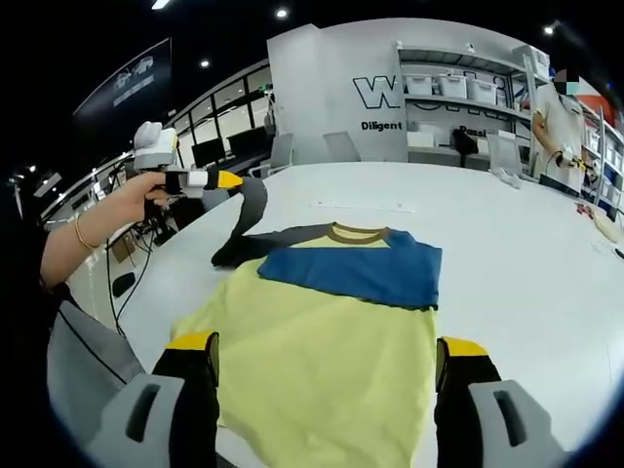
Of the surface at <334, 142> and the surface at <270, 110>, the one nearer the lens is the surface at <334, 142>.
The depth of the surface at <405, 222> is 0.4 m.
Out of the surface at <298, 147> and the surface at <259, 335>, the one further from the camera is the surface at <298, 147>.
Relative to the camera, the surface at <296, 345> sits at a depth of 0.2 m.
Between the surface at <270, 110> and the surface at <259, 335>, the distance is 2.8 m.
The real-world distance between the surface at <296, 345> and the surface at <334, 142> is approximately 2.0 m.
Taking depth into account, the surface at <187, 103> and the surface at <298, 147> are 3.3 m apart.
The surface at <187, 103> is at a depth of 3.0 m.
